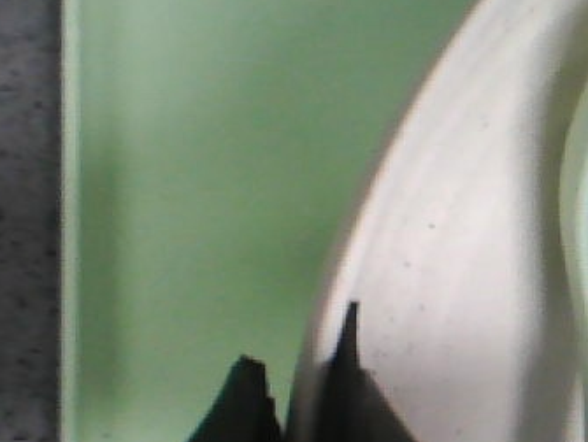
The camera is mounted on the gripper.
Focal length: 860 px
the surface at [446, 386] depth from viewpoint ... 159 millimeters.
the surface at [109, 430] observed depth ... 214 millimeters.
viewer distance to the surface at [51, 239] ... 212 millimeters.
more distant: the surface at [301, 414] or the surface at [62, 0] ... The surface at [62, 0].
